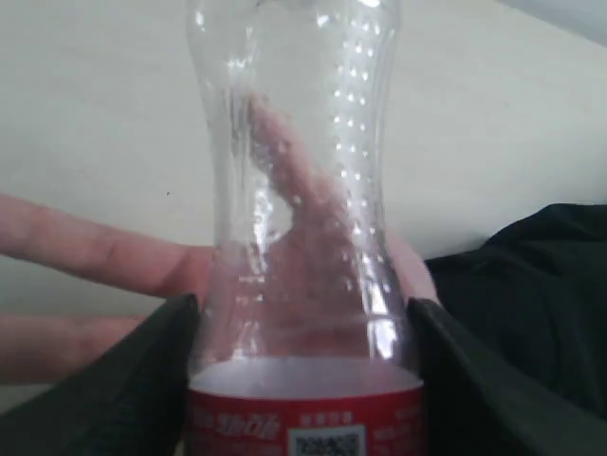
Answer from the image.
Operator: When you look at this picture and think about how far things are from the camera, which would you say is nearer, the spot at x=24, y=273 or the spot at x=411, y=65?
Robot: the spot at x=24, y=273
Operator: Which is farther away in this picture, the spot at x=473, y=221 or the spot at x=540, y=270?
Robot: the spot at x=473, y=221
Operator: how far away is the spot at x=111, y=290 from the camera in this shot
Answer in centimetres.
Robot: ~21.3 cm
Operator: Is distance camera to the spot at x=571, y=298 smaller than 10 cm? (Y/N)
Robot: N
Operator: In this picture, how far from the camera is the spot at x=434, y=36? Answer in centimetres.
Robot: ~41.5 cm
Operator: Estimate the distance that separates the spot at x=434, y=36 and the spot at x=111, y=290. Answer in centimetres.
Robot: ~34.3 cm
Operator: What distance is there between the spot at x=473, y=221 and the spot at x=540, y=270? Answer in centimetres.
Robot: ~12.2 cm
